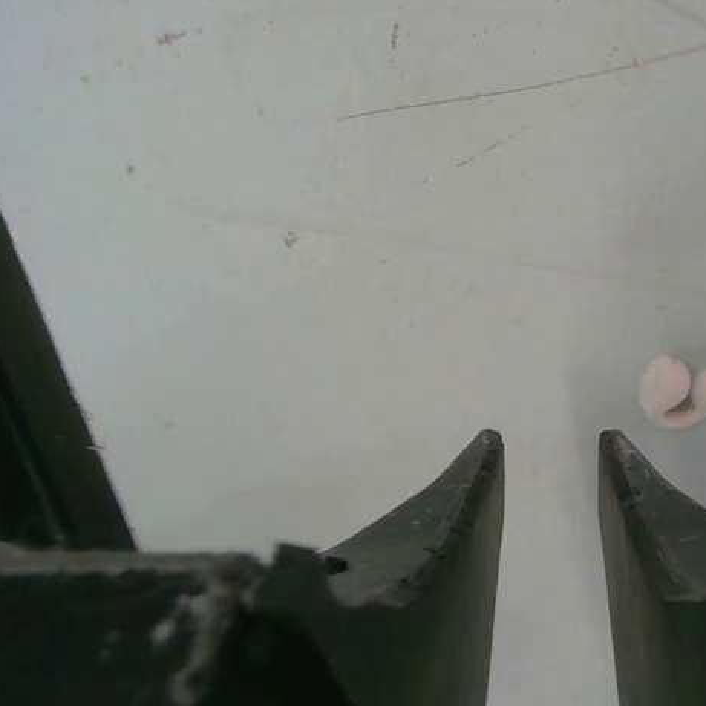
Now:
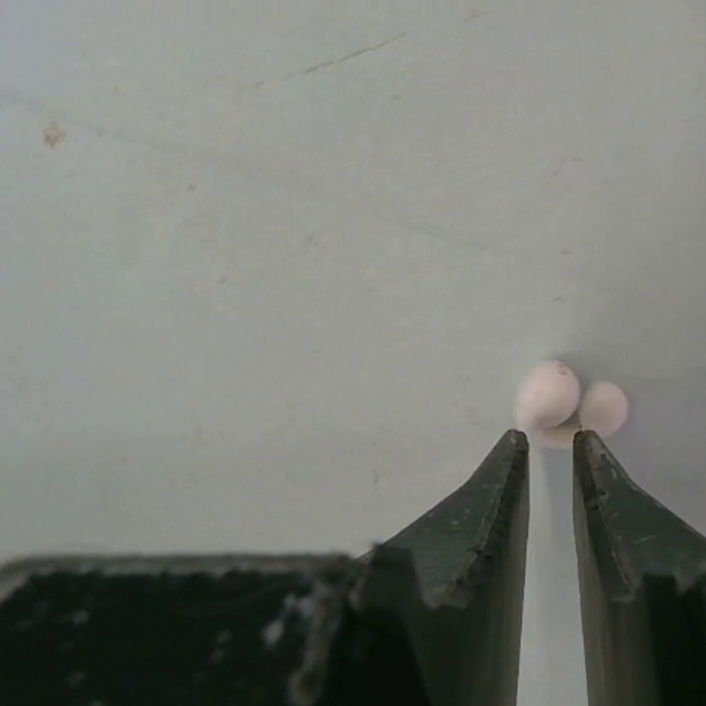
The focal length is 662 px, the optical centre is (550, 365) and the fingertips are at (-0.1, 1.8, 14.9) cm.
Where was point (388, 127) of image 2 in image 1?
[519, 196]
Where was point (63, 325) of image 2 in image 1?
[299, 376]
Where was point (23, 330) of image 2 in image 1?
[273, 383]
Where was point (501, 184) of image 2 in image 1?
[607, 225]
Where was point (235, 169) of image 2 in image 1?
[413, 243]
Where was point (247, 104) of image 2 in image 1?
[419, 196]
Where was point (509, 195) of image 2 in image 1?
[614, 232]
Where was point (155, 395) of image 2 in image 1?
[365, 422]
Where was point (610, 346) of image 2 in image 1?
out of view
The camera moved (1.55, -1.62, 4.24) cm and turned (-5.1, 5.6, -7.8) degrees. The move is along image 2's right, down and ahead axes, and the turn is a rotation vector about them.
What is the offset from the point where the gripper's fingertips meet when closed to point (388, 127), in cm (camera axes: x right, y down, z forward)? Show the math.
In image 1: (519, 196)
Lens distortion: small
Corrected for the turn = (519, 196) rotated by (5.1, -5.6, 7.8) degrees = (480, 123)
Shift in x = 480 - 388 = 92 px
Pixels from centre = 480 - 550 = -70 px
Depth = (focal length * move right - pixels from centre * move ahead) / shift = (662 * 1.55 - (-70) * 4.24) / 92 = (1026.1 - (-296.8)) / 92 = 1322.9 / 92 = 14.4 cm
Right of the camera = (x - centre x) * depth / focal length = (388 - 550) * 14.4 / 662 = -3.5 cm
Down from the camera = (y - centre y) * depth / focal length = (127 - 365) * 14.4 / 662 = -5.2 cm
From the fingertips = (right, down, depth) - fingertips = (-3.5, -5.2, 14.4) - (-0.1, 1.8, 14.9) = (-3.4, -7.0, -0.5) cm
Between the fingers? no
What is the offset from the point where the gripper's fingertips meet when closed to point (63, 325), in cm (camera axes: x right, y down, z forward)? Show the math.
In image 1: (299, 376)
Lens distortion: small
Corrected for the turn = (299, 376) rotated by (5.1, -5.6, 7.8) degrees = (226, 276)
Shift in x = 226 - 63 = 163 px
Pixels from centre = 226 - 550 = -324 px
Depth = (focal length * move right - pixels from centre * move ahead) / shift = (662 * 1.55 - (-324) * 4.24) / 163 = (1026.1 - (-1373.76)) / 163 = 2399.86 / 163 = 14.7 cm
Right of the camera ≈ -11.0 cm
Down from the camera ≈ -0.9 cm
From the fingertips = (right, down, depth) - fingertips = (-11.0, -0.9, 14.7) - (-0.1, 1.8, 14.9) = (-10.9, -2.7, -0.2) cm
Between the fingers? no
